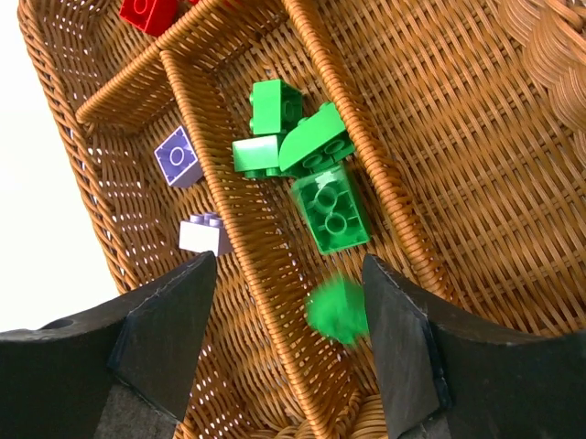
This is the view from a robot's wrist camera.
Q: What distance is there between the surface at (395, 372) and the surface at (260, 228)?
A: 0.042 meters B: 0.144 meters C: 0.078 meters
A: B: 0.144 meters
Q: Determine whether the surface at (153, 101) or the surface at (260, 228) is closer to the camera.
A: the surface at (153, 101) B: the surface at (260, 228)
A: B: the surface at (260, 228)
Q: Length of the straight line joining the surface at (153, 101) and the surface at (553, 106)?
A: 0.082 meters B: 0.255 meters C: 0.145 meters
A: B: 0.255 meters
